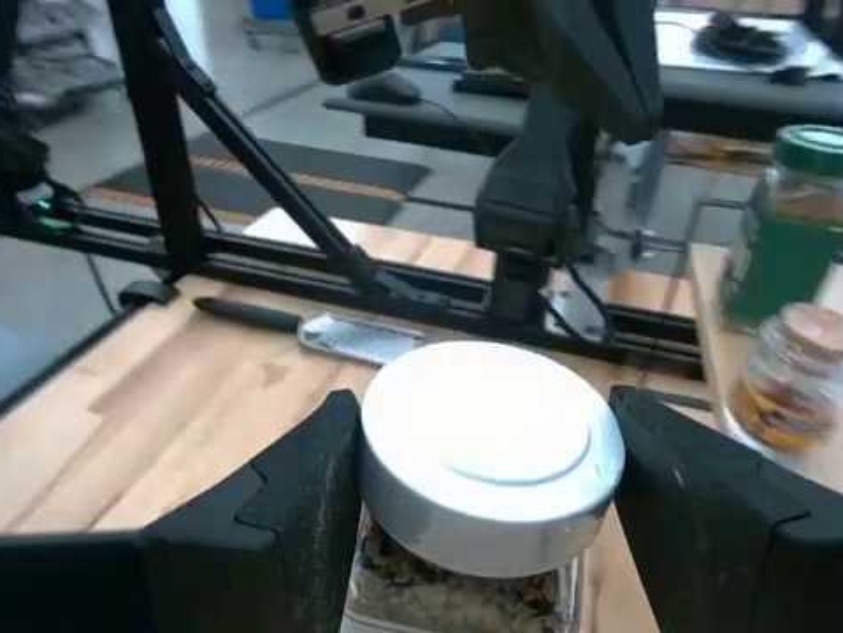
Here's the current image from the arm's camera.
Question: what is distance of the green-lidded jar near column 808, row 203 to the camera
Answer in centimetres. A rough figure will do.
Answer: 27 cm

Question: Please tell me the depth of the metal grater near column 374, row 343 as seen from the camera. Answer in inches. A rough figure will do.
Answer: 21 in

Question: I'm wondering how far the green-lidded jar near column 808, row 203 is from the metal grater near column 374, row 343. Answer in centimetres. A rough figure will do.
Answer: 36 cm

